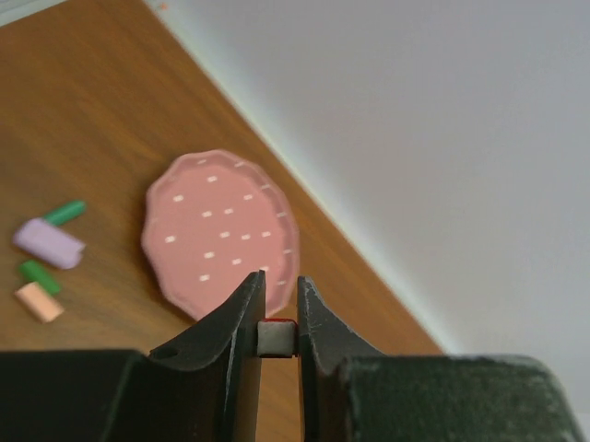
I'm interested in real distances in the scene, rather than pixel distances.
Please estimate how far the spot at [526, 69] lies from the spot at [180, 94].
I get 374 mm.

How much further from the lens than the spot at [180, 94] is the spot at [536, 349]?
282 mm farther.

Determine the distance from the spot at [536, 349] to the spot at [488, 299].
About 179 mm, straight-line.

